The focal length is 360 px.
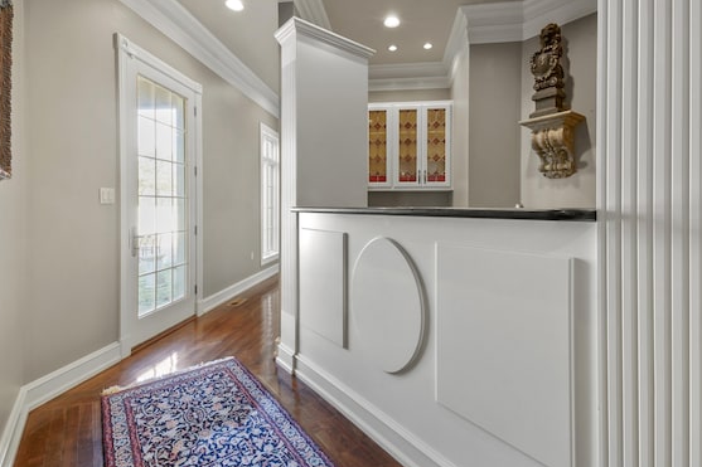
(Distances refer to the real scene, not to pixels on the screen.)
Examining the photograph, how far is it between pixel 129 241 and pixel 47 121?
0.96m

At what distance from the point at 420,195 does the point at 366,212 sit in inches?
116

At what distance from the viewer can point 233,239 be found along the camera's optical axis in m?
4.55

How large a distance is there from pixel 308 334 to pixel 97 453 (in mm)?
1133

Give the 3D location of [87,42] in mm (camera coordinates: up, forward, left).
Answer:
(1261, 2372, 1727)

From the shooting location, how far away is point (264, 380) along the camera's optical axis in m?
2.33

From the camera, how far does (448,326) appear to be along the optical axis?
4.27 ft

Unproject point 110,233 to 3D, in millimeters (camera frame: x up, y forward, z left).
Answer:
(2, 2606, 1717)

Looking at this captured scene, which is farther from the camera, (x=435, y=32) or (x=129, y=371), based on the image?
(x=435, y=32)

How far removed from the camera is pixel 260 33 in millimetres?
3598

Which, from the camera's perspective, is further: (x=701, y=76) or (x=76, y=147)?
(x=76, y=147)

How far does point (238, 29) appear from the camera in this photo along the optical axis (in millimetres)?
3517

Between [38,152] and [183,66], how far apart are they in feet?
5.66

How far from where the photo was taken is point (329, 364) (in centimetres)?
209

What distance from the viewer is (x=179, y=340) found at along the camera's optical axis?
3.10 metres

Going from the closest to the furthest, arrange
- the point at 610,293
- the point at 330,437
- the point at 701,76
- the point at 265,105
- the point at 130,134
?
the point at 701,76 < the point at 610,293 < the point at 330,437 < the point at 130,134 < the point at 265,105

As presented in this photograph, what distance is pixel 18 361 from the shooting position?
195cm

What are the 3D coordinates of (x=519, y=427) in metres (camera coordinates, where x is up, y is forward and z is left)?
(-0.59, 1.07, -0.51)

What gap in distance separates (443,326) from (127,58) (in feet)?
9.63

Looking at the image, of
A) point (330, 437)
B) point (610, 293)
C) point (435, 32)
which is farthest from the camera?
point (435, 32)

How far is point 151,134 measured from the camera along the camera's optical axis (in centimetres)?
306

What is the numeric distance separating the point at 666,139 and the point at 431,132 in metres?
3.60

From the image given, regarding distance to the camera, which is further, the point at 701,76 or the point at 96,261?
the point at 96,261
